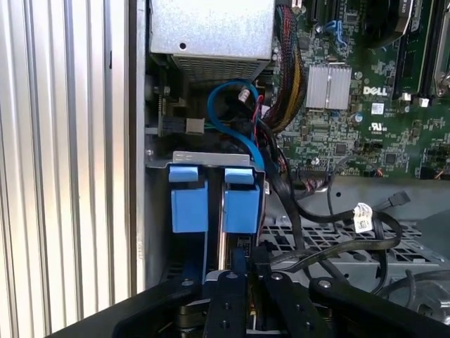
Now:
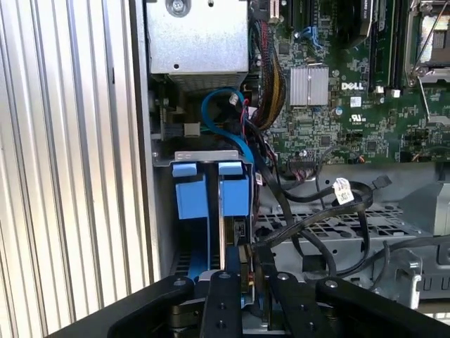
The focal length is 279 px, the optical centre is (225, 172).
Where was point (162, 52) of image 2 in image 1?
[167, 27]
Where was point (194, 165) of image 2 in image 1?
[195, 168]
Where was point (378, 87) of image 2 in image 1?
[405, 94]
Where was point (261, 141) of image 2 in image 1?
[273, 145]
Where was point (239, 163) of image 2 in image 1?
[250, 171]
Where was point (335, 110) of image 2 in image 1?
[355, 117]
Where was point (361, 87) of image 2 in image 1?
[384, 93]
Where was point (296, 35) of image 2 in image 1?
[318, 29]
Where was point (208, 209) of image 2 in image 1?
[208, 222]
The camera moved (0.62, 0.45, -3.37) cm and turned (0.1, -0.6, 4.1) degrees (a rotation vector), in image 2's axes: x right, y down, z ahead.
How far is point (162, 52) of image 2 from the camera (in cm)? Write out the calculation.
In image 1: (167, 27)
Lens distortion: small
Corrected for the turn = (167, 27) rotated by (-0.1, 0.6, -4.1) degrees = (160, 32)
Disparity in y = 32 - 52 = -20 px
Pixels from centre = 32 - 172 = -140 px
Depth = (focal length * move down - pixels from centre * move ahead) / disparity = (279 * 0.45 - (-140) * (-3.37)) / (-20) = (125.55 - 471.8) / (-20) = -346.25 / (-20) = 17.3 cm
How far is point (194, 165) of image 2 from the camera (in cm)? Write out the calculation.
In image 1: (195, 168)
Lens distortion: small
Corrected for the turn = (195, 168) rotated by (-0.1, 0.6, -4.1) degrees = (198, 171)
Disparity in y = 171 - 165 = 6 px, too small to triangulate
Depth ~ 19.2 cm
